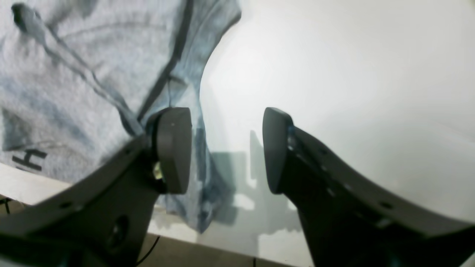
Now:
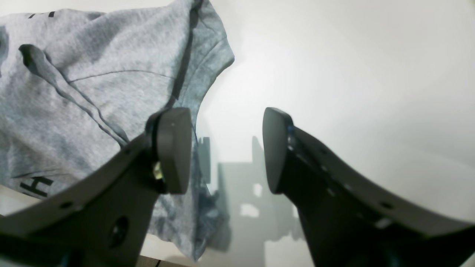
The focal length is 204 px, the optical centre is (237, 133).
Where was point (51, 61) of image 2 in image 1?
[41, 18]
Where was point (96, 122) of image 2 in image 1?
[91, 86]
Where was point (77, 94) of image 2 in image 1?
[67, 54]
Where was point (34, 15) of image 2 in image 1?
out of view
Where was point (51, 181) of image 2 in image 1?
[45, 153]
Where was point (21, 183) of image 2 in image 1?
[13, 156]
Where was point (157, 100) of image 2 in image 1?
[158, 59]
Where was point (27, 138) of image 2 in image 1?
[16, 106]
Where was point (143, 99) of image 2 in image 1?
[142, 58]
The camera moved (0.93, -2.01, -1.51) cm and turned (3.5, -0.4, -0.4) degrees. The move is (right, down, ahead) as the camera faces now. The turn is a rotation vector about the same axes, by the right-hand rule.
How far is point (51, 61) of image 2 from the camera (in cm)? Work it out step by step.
In image 1: (41, 18)
Lens distortion: too large to triangulate
Depth ≈ 19.8 cm
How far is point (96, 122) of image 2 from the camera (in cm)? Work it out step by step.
In image 1: (91, 86)
Lens distortion: small
Corrected for the turn = (91, 86) rotated by (-3.5, 0.4, 0.4) degrees = (95, 98)
Parallax in y = 98 - 122 = -24 px
Pixels from centre = 98 - 133 = -35 px
Depth = (focal length · move down - pixels from centre · move ahead) / parallax = (204 · (-2.01) - (-35) · (-1.51)) / (-24) = (-410.04 - 52.85) / (-24) = -462.89 / (-24) = 19.3 cm
